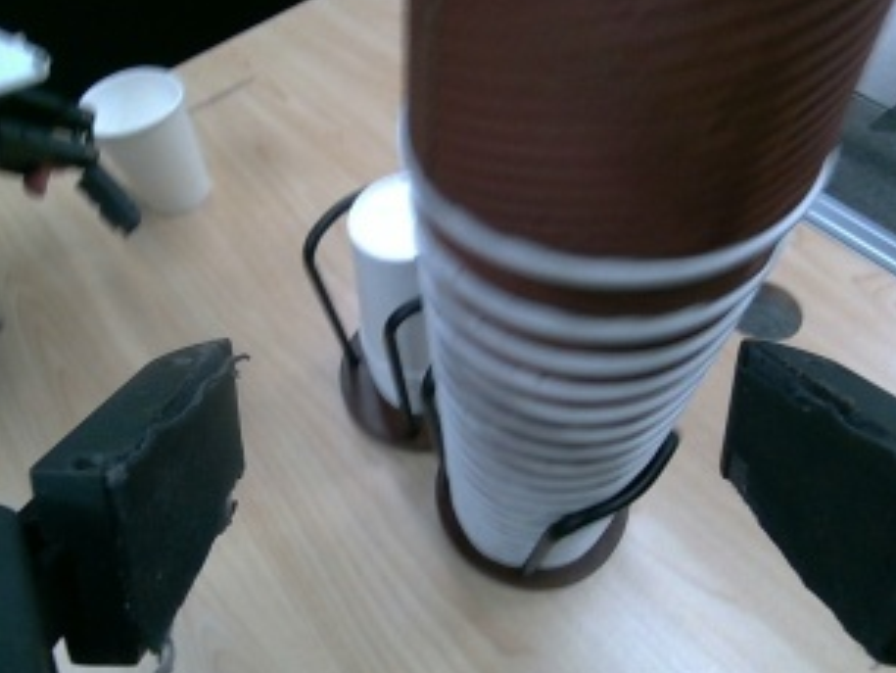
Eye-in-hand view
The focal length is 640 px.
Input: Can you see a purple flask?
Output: No
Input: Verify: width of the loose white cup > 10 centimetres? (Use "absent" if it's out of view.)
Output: No
